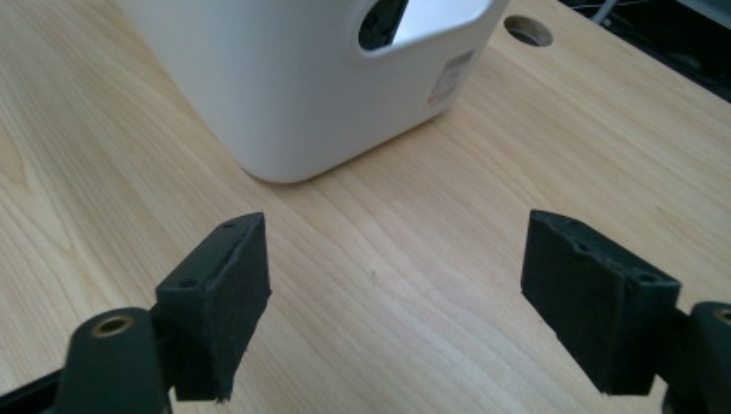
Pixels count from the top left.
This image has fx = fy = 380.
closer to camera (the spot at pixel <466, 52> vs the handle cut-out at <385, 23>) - the handle cut-out at <385, 23>
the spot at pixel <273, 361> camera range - 17 centimetres
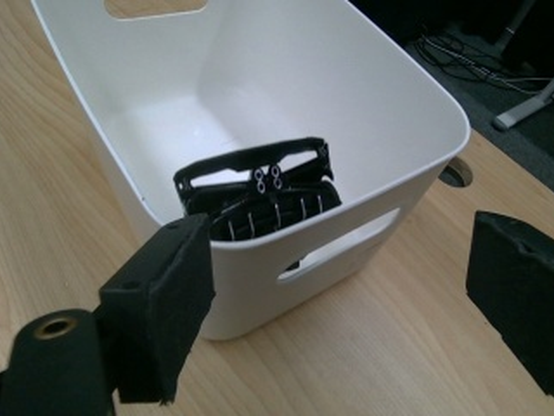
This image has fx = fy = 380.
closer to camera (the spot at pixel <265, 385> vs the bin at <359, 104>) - the spot at pixel <265, 385>
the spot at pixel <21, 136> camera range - 34 centimetres
